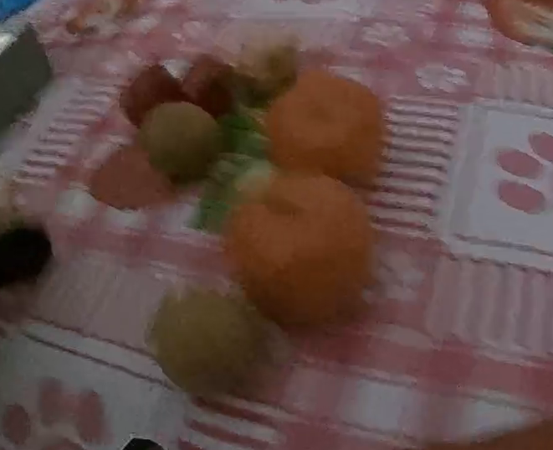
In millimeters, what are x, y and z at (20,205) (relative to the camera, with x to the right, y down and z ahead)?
(-105, -11, 193)

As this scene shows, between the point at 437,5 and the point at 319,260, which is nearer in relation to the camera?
the point at 319,260

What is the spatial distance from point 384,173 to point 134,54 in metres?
0.155

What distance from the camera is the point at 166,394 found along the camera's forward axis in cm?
12.9

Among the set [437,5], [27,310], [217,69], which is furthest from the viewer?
[437,5]

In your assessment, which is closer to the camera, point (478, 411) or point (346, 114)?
point (478, 411)

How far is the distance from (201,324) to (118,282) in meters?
0.049

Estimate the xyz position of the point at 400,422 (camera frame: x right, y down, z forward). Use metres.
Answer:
(0.028, 0.046, 0.111)

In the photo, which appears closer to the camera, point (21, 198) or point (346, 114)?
point (346, 114)

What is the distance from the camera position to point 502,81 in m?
0.181

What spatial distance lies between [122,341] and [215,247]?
0.130 feet

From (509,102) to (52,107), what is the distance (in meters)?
0.206

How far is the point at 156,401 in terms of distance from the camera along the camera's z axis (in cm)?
12.9

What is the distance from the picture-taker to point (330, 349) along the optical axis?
0.417 ft

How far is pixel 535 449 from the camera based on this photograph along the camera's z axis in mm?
99

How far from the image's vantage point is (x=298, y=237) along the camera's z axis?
11.8 cm

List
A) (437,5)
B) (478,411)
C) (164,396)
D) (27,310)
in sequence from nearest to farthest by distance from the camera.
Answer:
(478,411) → (164,396) → (27,310) → (437,5)

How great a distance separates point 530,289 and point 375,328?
0.044 metres

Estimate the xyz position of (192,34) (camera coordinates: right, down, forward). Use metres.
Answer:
(-0.045, -0.095, 0.247)

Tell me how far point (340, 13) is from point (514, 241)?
5.89 inches

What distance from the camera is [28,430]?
0.132 metres

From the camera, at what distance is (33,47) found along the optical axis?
9.38 inches

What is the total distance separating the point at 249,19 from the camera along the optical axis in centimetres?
24.5
